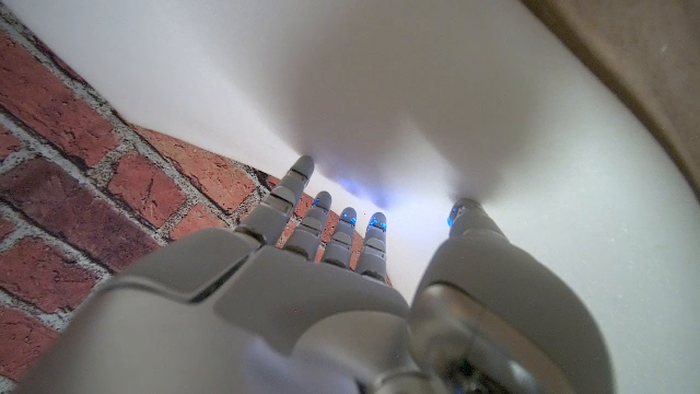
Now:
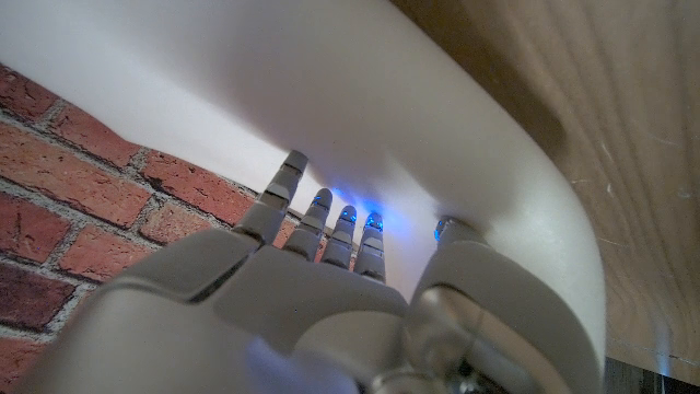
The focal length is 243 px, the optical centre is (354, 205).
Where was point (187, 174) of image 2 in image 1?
hidden
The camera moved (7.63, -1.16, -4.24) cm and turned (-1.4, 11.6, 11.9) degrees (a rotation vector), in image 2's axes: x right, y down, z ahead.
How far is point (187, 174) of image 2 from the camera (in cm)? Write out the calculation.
In image 1: hidden, so can't triangulate
Estimated depth ≈ 39.8 cm
